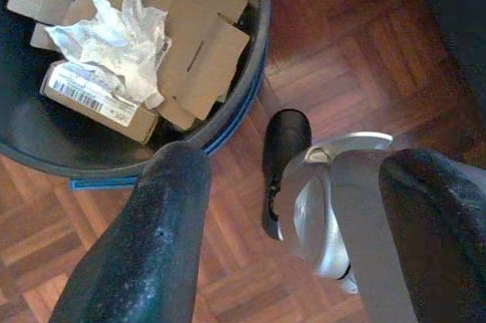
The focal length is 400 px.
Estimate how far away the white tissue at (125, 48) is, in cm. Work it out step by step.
Real span ≈ 13.4 cm
Endpoints: (94, 3), (161, 101)
Span in pixels = sqrt((161 - 94)^2 + (101 - 3)^2) = 119 px
Depth = focal length * real span / span in pixels = 400 * 13.4 / 119 = 45.0 cm
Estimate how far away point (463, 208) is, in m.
0.07
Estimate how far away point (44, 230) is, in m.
0.63
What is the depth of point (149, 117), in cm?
46.0
